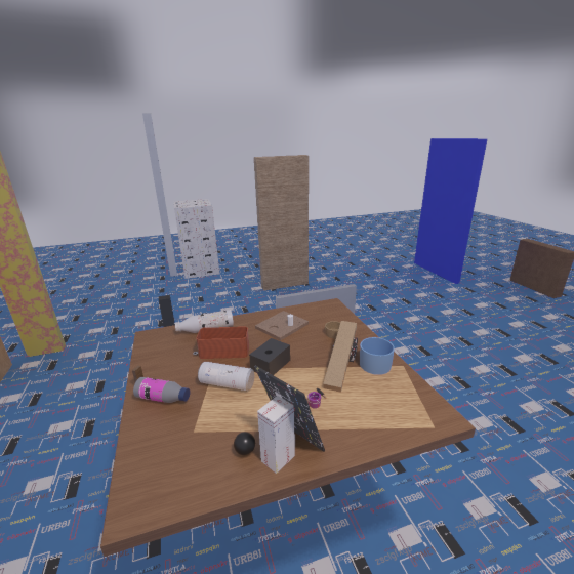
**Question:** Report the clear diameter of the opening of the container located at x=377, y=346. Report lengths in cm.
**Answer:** 8.1

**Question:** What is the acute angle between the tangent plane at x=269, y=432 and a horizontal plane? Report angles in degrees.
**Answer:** 90

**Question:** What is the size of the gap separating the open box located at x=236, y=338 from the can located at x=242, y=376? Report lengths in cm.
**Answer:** 7.1

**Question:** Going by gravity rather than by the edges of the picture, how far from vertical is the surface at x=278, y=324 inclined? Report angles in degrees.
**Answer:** 86

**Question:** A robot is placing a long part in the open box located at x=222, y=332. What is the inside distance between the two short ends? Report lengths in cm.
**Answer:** 13.7

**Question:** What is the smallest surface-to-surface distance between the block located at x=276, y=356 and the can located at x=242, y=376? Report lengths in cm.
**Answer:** 3.0

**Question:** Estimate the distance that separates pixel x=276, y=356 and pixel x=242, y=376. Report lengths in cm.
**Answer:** 10.9

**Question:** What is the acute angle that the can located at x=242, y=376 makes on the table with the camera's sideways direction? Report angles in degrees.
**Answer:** 16

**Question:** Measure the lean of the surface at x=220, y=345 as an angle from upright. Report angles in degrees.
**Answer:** 0

